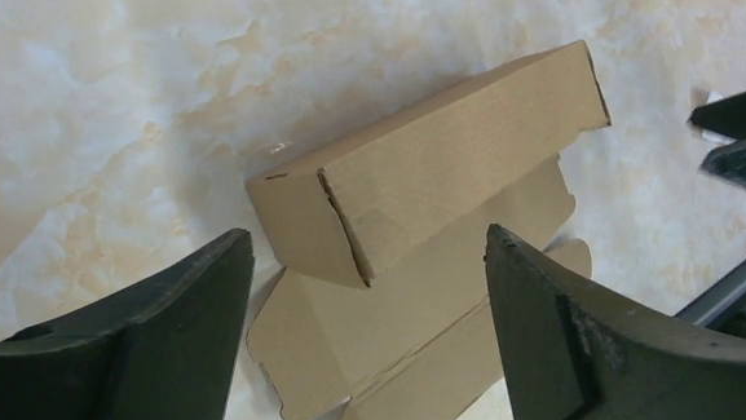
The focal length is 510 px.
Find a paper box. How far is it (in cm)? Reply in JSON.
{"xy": [349, 207], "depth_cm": 18.7}
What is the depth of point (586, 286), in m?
0.098
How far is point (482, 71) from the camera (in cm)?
35.9
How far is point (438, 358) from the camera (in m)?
0.323
